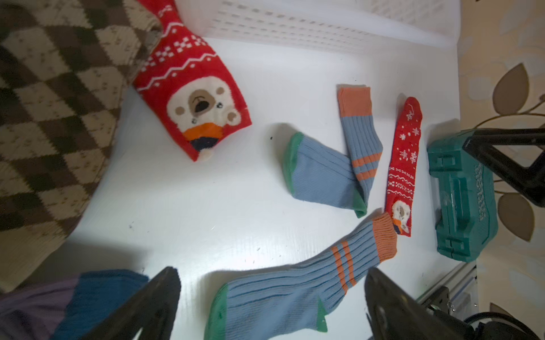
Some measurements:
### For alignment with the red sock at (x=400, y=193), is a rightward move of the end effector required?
Yes

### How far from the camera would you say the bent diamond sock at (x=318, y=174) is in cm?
25.4

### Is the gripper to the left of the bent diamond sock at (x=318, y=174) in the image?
Yes

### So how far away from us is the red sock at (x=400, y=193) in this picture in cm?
34.6

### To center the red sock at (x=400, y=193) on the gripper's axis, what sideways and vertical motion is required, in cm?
23.5 right; 10.6 down

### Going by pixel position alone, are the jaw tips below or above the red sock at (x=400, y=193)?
Below

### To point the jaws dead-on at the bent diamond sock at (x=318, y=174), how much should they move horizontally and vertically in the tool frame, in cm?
6.4 right; 3.3 down

